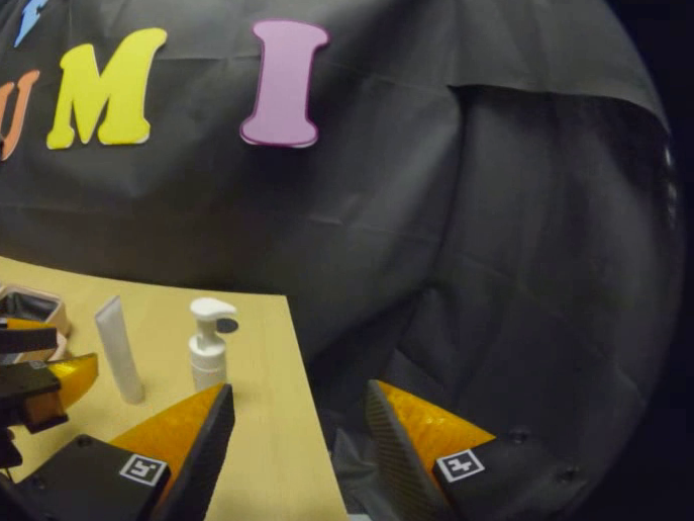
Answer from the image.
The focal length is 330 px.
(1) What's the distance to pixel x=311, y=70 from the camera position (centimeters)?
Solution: 63.7 cm
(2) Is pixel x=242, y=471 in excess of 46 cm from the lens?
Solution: No
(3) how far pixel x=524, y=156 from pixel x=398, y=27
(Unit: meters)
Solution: 0.477 m
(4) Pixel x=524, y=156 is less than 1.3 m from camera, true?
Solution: Yes
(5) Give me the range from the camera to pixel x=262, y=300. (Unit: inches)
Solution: 30.3 in
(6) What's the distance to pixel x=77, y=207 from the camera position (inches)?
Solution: 24.3 in
